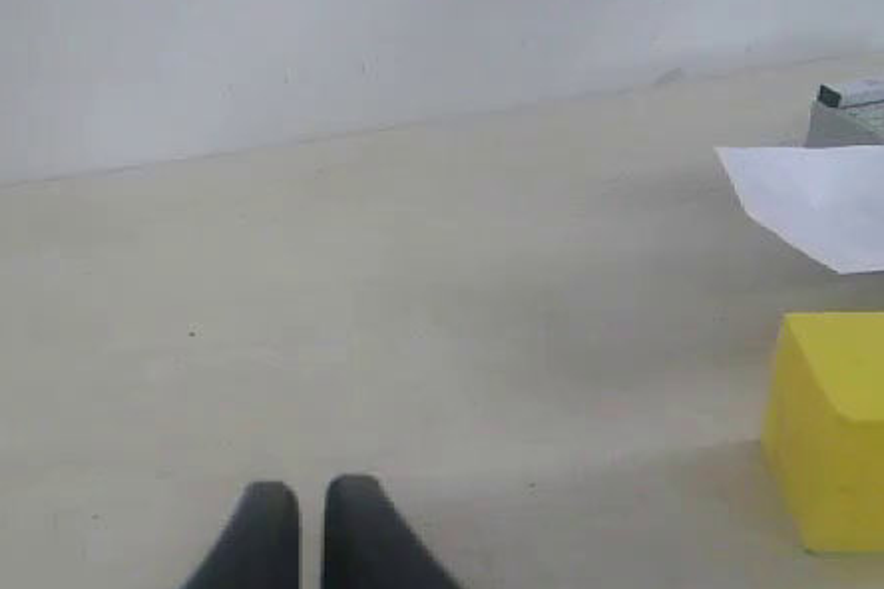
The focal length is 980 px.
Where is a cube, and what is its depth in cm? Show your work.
Location: (865, 426)
Opposite edges: (856, 313), (856, 552)
Size in pixels = 552 - 313 = 239 px
True size ~ 8.3 cm
Depth = focal length * true size / size in pixels = 980 * 8.3 / 239 = 34.0 cm
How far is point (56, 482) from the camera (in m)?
0.411
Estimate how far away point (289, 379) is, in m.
0.457
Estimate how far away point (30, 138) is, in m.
0.675
